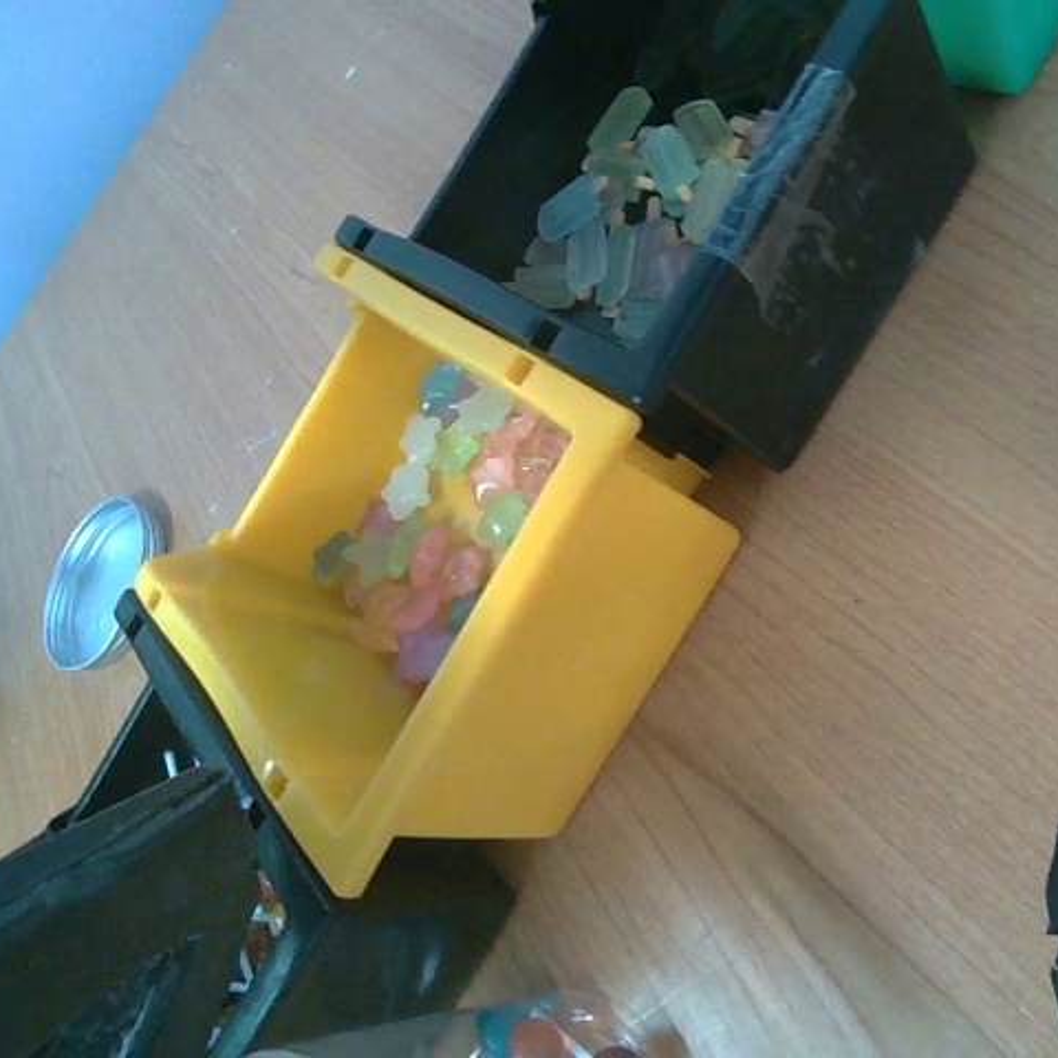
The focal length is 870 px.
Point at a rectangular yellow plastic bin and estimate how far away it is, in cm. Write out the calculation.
Pixel: (613, 563)
Endpoints: (284, 819), (548, 366)
Size in the image = sqrt((548 - 284)^2 + (819 - 366)^2) = 524 px
True size: about 11.8 cm
Depth = focal length * true size / size in the image = 870 * 11.8 / 524 = 19.6 cm
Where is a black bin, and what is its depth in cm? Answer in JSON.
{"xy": [854, 181], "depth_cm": 19.8}
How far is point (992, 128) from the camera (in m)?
0.237
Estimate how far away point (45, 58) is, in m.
0.596
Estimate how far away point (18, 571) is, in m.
0.501
